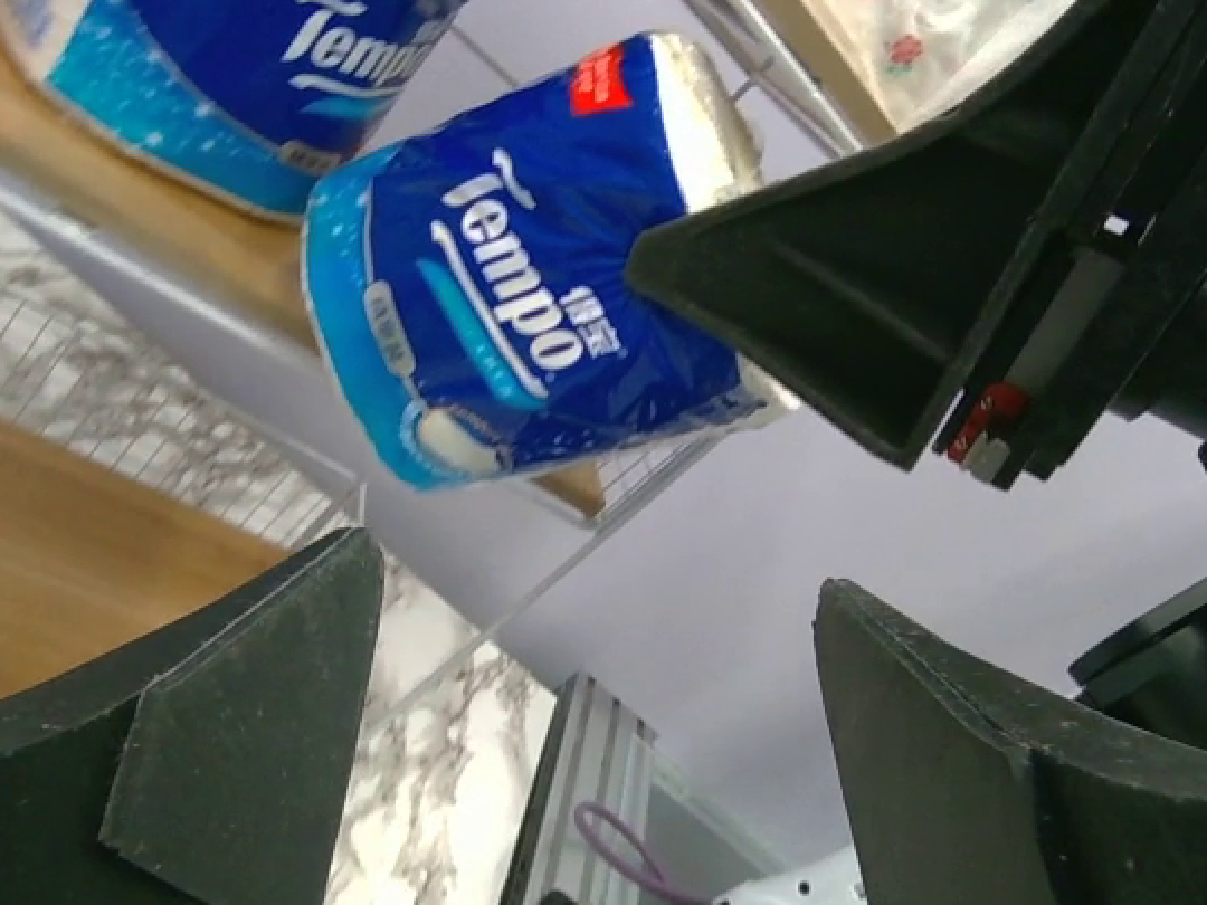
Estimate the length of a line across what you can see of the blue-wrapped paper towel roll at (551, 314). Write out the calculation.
Physical size ≈ 9.3 cm
Endpoints: (503, 96), (583, 456)
Size in the image = √((583 - 503)² + (456 - 96)²) = 369 px
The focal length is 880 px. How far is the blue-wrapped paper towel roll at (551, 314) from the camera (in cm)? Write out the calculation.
Distance from the camera = focal length × physical size / size in the image = 880 × 9.3 / 369 = 22.2 cm
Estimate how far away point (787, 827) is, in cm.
77.9
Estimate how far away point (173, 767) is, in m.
0.08
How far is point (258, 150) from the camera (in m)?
0.26
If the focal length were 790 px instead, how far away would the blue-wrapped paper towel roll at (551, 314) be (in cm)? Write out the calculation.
Distance from the camera = focal length × physical size / size in the image = 790 × 9.3 / 369 = 19.9 cm
